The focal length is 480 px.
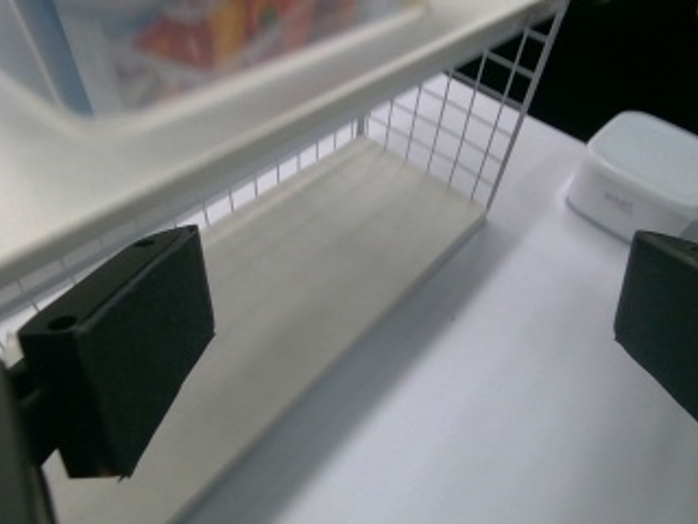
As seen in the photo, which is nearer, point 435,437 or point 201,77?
point 201,77

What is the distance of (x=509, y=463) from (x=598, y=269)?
204mm

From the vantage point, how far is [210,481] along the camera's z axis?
10.14 inches

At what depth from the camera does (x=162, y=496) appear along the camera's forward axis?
25.0 cm

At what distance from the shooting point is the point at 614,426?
0.305 m

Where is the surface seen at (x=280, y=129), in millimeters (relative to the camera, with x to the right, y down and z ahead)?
(-22, -43, 157)

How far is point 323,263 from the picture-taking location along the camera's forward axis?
1.187ft

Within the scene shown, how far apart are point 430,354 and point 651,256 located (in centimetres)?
25.6

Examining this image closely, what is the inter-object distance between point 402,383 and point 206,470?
130mm

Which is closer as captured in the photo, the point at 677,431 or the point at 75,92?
the point at 75,92

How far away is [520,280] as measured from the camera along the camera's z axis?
38.5 centimetres

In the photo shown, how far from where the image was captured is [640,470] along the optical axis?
11.26 inches

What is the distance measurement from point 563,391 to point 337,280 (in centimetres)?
17.9

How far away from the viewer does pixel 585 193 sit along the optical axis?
42.9 centimetres

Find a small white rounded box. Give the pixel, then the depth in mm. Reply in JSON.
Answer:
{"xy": [648, 175], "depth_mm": 391}

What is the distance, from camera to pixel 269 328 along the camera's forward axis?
1.054ft

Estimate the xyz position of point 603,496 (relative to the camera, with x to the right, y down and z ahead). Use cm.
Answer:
(15.4, 14.2, 27.4)

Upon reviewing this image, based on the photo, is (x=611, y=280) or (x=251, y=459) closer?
(x=251, y=459)
